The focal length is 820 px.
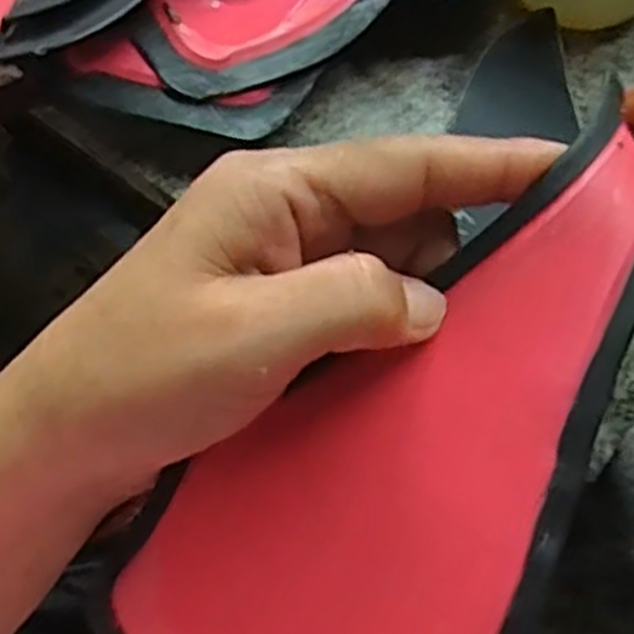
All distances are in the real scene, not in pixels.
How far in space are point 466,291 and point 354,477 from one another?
5.2 cm

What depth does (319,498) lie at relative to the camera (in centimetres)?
20.0

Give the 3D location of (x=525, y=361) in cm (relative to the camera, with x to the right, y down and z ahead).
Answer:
(4.8, 1.1, 19.0)

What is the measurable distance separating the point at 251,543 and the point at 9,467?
6.2cm

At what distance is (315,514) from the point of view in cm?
20.0

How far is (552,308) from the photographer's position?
0.191 m

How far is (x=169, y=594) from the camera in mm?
207

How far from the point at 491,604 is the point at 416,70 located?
25.8 cm

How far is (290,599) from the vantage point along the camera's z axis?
201 millimetres

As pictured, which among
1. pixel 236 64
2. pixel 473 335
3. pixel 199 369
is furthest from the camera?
pixel 236 64

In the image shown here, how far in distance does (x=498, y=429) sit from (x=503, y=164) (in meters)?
0.061

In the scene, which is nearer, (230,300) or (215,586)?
(230,300)

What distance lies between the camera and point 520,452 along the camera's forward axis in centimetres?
18.7

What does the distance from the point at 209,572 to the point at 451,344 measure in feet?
0.275

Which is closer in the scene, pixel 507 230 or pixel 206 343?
pixel 206 343

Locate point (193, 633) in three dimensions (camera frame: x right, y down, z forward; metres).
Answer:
(-0.032, 0.081, 0.205)

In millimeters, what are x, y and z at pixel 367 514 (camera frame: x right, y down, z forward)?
(12, 48, 196)

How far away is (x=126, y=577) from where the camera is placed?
0.688ft

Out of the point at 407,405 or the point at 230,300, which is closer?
the point at 230,300

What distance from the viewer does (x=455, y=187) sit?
0.632 ft

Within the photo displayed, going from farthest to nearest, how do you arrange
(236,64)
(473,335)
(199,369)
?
(236,64), (473,335), (199,369)

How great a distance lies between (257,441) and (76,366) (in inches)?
1.98

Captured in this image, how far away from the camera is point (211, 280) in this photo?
17.8cm
